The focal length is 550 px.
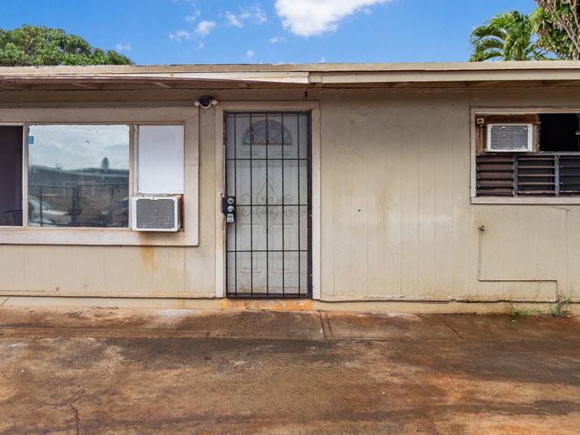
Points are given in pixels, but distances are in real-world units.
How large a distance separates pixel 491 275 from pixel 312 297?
1813mm

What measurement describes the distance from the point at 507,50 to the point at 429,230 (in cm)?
1161

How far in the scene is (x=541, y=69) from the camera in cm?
505

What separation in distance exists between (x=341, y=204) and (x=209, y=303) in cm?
173

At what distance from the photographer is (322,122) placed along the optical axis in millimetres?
5599

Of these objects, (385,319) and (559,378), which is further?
(385,319)

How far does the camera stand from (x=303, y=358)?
4.30 meters

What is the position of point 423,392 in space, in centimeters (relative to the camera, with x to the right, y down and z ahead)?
(83, 110, 368)

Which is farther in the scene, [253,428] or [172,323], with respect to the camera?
[172,323]

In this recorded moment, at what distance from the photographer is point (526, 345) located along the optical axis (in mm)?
4803

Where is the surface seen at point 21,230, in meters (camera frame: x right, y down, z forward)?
(-2.87, 0.13, 5.61)

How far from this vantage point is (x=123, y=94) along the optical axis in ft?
18.0

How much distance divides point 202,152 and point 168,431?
10.4 ft

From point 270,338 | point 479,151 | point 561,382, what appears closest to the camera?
point 561,382

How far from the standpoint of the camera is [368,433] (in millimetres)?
3092

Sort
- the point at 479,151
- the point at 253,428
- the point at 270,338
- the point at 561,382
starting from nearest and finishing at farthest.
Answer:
the point at 253,428 → the point at 561,382 → the point at 270,338 → the point at 479,151

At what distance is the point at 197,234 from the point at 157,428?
109 inches

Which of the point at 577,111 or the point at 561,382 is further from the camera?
the point at 577,111

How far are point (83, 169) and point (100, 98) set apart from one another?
781 millimetres

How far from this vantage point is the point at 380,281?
576 cm

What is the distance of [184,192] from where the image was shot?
561cm

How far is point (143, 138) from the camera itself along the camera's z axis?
5.59 meters

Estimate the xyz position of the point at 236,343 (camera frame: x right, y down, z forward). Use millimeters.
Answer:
(-470, 1038, 4635)
